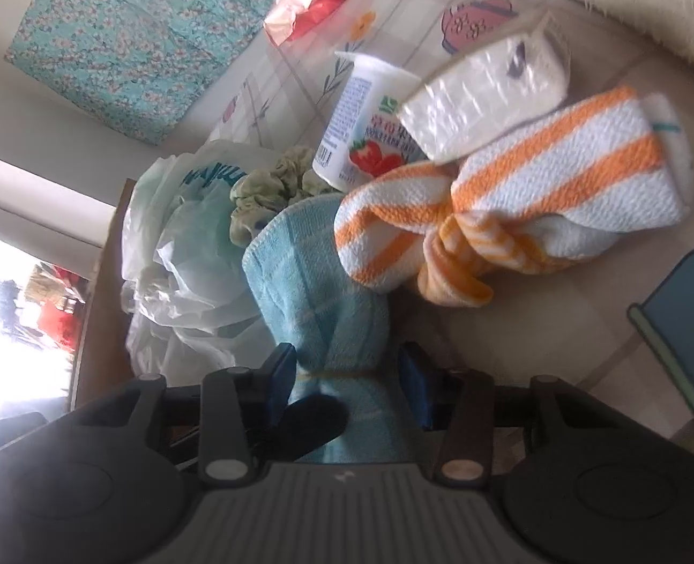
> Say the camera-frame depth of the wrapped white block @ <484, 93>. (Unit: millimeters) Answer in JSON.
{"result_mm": 100}
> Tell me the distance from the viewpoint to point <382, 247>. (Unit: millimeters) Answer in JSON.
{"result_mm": 139}
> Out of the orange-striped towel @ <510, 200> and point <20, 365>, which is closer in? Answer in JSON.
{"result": "orange-striped towel @ <510, 200>"}
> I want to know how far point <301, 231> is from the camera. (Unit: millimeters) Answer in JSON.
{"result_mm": 162}
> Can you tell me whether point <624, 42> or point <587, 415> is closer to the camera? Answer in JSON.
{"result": "point <587, 415>"}
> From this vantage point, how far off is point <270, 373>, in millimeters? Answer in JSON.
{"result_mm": 103}
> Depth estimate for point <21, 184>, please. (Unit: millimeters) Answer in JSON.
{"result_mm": 1417}
